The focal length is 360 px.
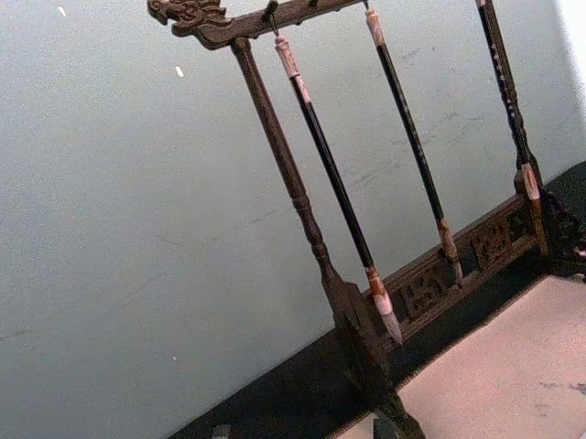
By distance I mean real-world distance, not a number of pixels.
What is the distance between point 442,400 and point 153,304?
298 millimetres

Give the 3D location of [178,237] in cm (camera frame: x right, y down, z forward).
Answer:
(-12.6, 2.5, 38.9)

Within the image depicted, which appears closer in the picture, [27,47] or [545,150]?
[27,47]

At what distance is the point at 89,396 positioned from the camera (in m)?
0.383

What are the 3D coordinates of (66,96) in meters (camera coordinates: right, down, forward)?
(-0.212, -0.110, 0.333)

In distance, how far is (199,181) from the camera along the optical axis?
0.387 metres

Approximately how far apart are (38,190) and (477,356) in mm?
432

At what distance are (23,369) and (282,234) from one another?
11.70 inches

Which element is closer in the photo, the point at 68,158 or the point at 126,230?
the point at 68,158

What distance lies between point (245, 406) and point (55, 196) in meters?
0.284

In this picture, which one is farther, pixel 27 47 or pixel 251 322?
pixel 251 322

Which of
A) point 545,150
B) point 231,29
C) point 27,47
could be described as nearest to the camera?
point 231,29

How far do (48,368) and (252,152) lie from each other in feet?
1.007

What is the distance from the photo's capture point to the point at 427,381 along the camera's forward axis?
31.5 centimetres

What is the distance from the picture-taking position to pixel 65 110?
0.334m

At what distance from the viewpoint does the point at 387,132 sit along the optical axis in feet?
1.485

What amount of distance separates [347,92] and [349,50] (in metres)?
0.047

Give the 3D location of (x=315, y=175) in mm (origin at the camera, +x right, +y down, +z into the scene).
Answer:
(25, -46, 430)

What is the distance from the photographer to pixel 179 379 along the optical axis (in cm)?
41.4

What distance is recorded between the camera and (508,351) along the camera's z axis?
31.7 centimetres

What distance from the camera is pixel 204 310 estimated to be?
411mm

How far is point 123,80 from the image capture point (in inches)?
13.65

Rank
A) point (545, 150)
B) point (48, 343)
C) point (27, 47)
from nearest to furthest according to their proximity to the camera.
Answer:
point (27, 47) < point (48, 343) < point (545, 150)
